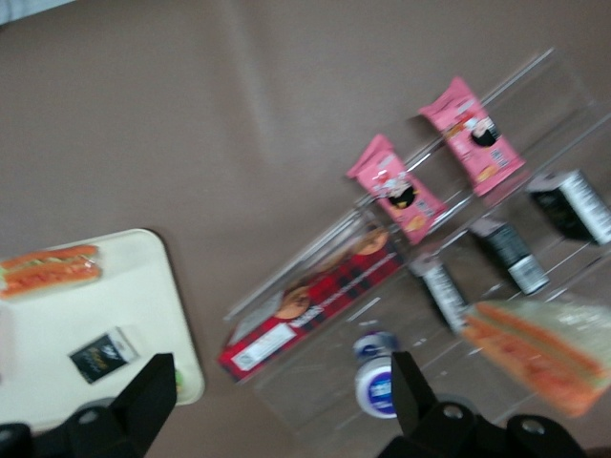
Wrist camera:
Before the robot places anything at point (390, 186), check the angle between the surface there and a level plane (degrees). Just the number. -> 1
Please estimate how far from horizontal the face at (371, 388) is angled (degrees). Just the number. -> 4
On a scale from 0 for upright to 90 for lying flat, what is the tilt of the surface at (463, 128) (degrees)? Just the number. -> 89
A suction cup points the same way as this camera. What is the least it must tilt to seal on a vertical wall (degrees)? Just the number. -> 80
